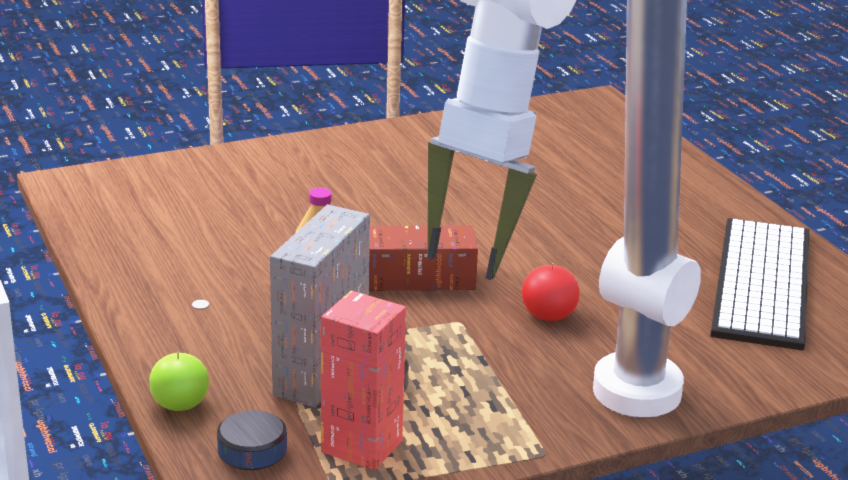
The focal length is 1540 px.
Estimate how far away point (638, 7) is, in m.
1.716
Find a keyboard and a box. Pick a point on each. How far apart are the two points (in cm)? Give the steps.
Keyboard: pixel (762, 285), depth: about 228.0 cm
Box: pixel (411, 264), depth: about 224.2 cm
Gap in the image plane: about 52.1 cm
Depth gap = 228.0 - 224.2 = 3.8 cm
Total distance = sqrt(gap in the image plane^2 + depth gap^2) = sqrt(52.1^2 + 3.8^2) = 52.2 cm
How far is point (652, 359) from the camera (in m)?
1.975
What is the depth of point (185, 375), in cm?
193.7
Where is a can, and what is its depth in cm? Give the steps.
Pixel: (252, 440)
Edges: (217, 440), (286, 440)
Span in the image = 286 - 217 = 69 px
Real span: about 8.3 cm
Distance = focal length * real span / span in the image = 1540 * 8.3 / 69 = 185.2 cm
